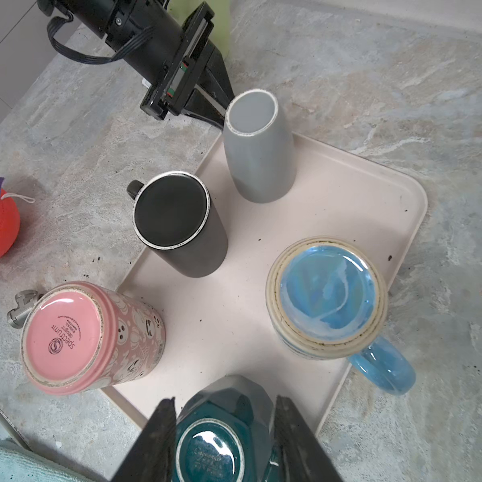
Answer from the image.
(1) If the robot collected items in top-down order as shown in the photo, which of the blue mug at (325,288) or the grey mug at (258,134) would be collected earlier?
Solution: the grey mug
(2) If the gripper moved sideways into the blue mug at (325,288), which side of the gripper, left or right, would lead into the contact, as the camera sees it?
Solution: right
